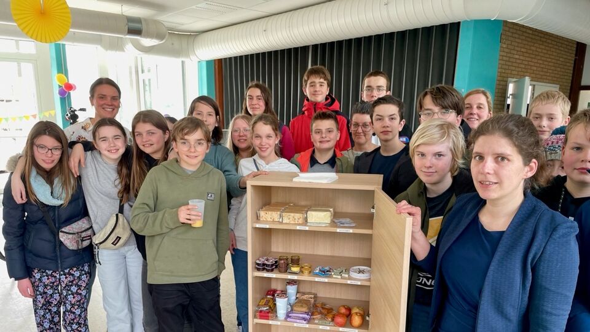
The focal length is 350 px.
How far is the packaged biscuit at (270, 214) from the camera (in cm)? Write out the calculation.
Endpoints: (257, 212), (281, 215)
True span ≈ 13.3 cm
Span in the image = √((281 - 257)² + (215 - 212)²) = 24 px
Distance = focal length · true span / span in the image = 350 · 13.3 / 24 = 194.0 cm
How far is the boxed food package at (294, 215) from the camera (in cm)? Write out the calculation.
Endpoints: (281, 214), (306, 214)
True span ≈ 13.6 cm
Span in the image = 306 - 281 = 25 px
Distance = focal length · true span / span in the image = 350 · 13.6 / 25 = 190.4 cm
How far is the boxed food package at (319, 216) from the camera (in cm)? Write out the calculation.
Endpoints: (306, 215), (333, 215)
True span ≈ 14.7 cm
Span in the image = 333 - 306 = 27 px
Distance = focal length · true span / span in the image = 350 · 14.7 / 27 = 190.6 cm
